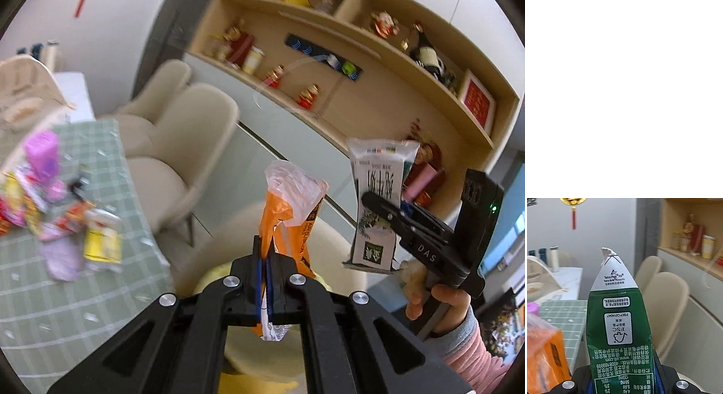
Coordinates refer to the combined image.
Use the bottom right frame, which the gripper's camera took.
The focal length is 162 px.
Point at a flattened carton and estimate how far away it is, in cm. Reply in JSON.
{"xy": [621, 347], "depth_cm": 8.6}
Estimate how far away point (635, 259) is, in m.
2.155
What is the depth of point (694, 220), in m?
1.128
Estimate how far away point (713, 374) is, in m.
0.718
